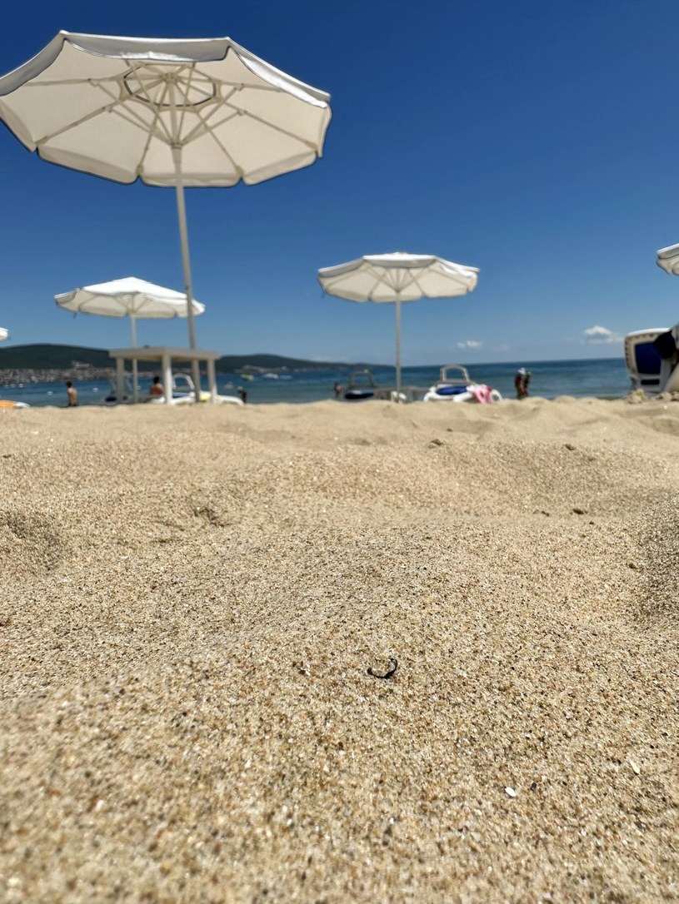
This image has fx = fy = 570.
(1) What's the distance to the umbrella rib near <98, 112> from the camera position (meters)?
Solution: about 3.90 meters
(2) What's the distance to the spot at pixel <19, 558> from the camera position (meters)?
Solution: about 1.64 meters
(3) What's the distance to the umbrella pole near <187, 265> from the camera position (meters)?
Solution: about 4.19 meters
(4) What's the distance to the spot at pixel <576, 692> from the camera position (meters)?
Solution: about 1.28 meters
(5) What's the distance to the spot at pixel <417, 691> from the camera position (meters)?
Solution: about 1.26 meters
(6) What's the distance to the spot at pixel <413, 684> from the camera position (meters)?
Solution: about 1.27 meters
